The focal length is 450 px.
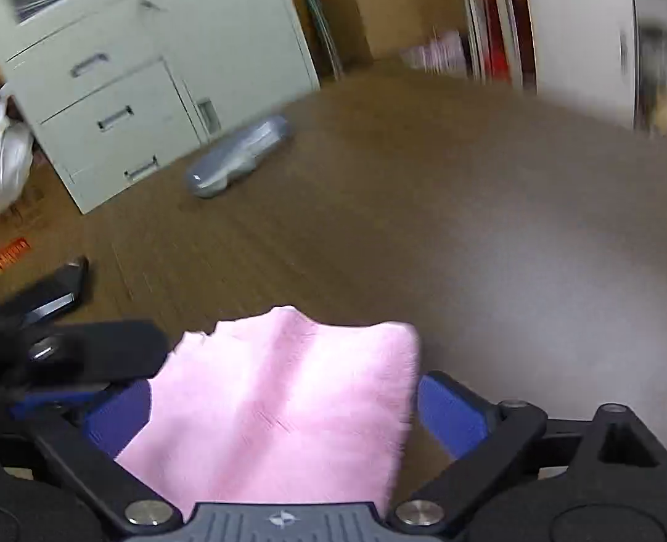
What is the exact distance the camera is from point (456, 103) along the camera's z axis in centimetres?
51.6

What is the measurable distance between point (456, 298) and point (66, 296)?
349 mm

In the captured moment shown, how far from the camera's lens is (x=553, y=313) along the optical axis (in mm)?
266

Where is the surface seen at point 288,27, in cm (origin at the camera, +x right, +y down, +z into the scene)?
(-11.6, -70.7, 120.8)

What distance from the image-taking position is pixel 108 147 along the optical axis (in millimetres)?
1101

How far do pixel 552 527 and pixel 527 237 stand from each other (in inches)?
11.71

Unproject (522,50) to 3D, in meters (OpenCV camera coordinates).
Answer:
(0.671, -0.755, 1.380)

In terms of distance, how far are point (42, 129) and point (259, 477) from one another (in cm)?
114.2

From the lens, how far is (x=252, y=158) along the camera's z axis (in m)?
0.501

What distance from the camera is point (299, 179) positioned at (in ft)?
1.510

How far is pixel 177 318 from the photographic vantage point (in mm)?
343

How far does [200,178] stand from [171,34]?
0.821 meters

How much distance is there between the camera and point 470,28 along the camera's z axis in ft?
4.710

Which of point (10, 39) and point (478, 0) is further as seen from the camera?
point (478, 0)

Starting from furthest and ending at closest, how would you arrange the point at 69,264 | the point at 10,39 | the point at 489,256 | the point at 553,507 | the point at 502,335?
the point at 10,39
the point at 69,264
the point at 489,256
the point at 502,335
the point at 553,507

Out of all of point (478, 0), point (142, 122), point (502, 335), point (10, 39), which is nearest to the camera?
point (502, 335)

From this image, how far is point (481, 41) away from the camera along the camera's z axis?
1.451 m

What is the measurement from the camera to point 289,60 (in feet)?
4.126

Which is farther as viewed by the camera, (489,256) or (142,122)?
(142,122)

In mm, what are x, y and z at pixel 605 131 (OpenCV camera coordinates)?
(287, -144, 406)

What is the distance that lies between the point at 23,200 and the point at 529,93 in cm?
119.7

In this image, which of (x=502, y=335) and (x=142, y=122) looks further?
(x=142, y=122)

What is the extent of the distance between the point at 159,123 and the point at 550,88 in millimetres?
1258
